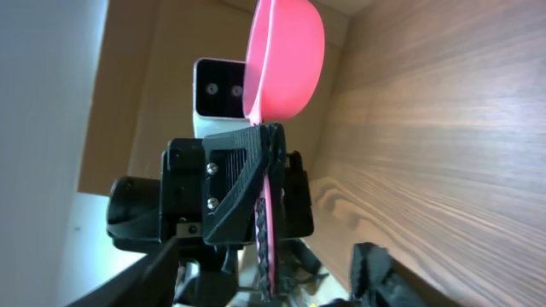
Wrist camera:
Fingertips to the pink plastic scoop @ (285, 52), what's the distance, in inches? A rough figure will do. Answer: 3 inches
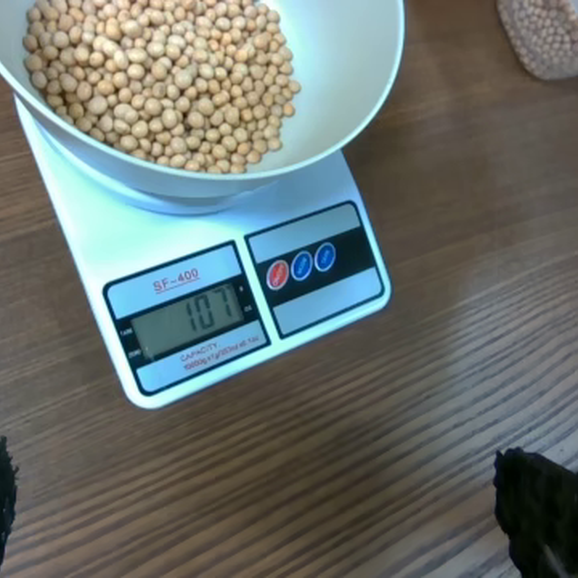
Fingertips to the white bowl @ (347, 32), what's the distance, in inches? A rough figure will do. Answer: 8 inches
